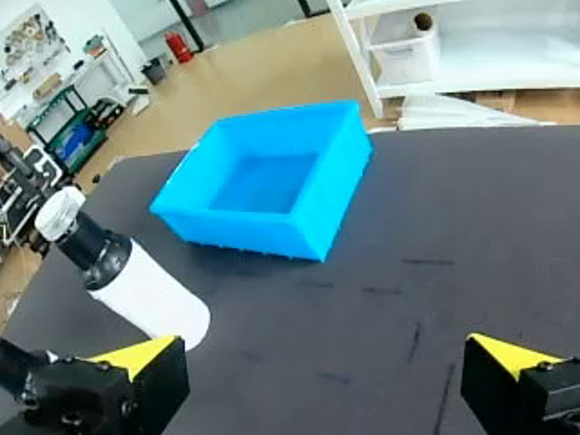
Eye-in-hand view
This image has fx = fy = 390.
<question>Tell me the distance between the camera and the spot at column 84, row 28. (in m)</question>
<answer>4.0 m</answer>
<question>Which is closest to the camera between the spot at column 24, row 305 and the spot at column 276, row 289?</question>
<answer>The spot at column 276, row 289</answer>
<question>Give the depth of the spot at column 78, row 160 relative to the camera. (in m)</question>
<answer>3.6 m</answer>
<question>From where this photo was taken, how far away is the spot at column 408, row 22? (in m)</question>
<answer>1.6 m</answer>
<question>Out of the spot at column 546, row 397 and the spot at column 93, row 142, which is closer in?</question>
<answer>The spot at column 546, row 397</answer>
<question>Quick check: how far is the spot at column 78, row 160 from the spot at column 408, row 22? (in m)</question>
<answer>3.5 m</answer>
